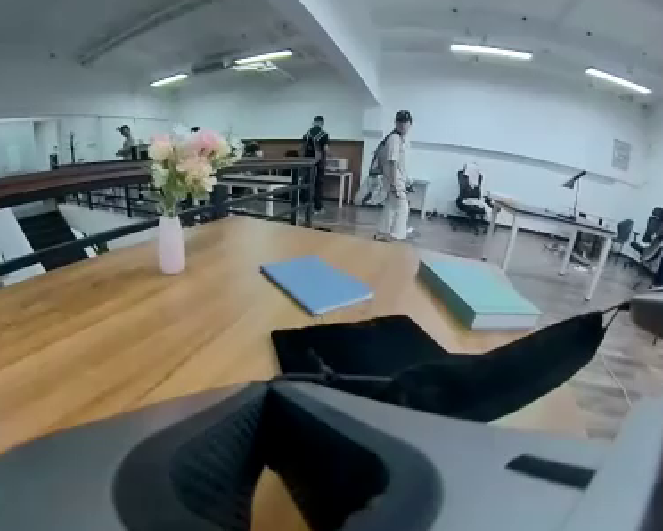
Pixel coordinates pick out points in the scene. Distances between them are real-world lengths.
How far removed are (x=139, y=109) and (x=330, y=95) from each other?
13.047 ft

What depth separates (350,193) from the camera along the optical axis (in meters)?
5.181

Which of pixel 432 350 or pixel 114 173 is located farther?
pixel 114 173

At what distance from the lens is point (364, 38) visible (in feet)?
9.548

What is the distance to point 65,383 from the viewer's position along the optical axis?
19.4 centimetres

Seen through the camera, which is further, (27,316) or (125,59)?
(125,59)

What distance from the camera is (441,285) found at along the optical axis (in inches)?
21.96

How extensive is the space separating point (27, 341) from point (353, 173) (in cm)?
521.9

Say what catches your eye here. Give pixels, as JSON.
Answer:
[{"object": "bag", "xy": [483, 359]}]

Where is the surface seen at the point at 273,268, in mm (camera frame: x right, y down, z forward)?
(-122, 6, 560)

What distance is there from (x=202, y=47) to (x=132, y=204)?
10.015 ft

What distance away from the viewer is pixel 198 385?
0.258 meters

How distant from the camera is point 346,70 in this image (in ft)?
9.143

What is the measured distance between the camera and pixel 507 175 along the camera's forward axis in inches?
172.32

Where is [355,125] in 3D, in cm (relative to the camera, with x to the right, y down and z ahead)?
(52.6, -257.2, 470.5)

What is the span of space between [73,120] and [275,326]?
19.244 feet

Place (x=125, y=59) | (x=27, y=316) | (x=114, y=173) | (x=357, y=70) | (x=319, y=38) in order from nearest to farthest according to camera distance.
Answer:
(x=27, y=316), (x=114, y=173), (x=319, y=38), (x=357, y=70), (x=125, y=59)

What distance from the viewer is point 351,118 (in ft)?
15.295
